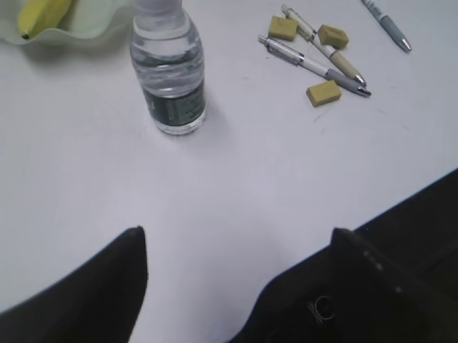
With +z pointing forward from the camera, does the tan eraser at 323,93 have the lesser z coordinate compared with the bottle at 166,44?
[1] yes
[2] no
2
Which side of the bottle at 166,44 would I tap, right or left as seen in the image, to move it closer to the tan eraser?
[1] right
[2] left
2
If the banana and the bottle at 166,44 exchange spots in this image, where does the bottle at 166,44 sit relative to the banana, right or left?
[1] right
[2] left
2
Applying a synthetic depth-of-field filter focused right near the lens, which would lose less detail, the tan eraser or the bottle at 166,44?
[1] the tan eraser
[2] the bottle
2
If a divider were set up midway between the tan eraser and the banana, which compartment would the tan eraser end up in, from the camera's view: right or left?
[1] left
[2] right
2
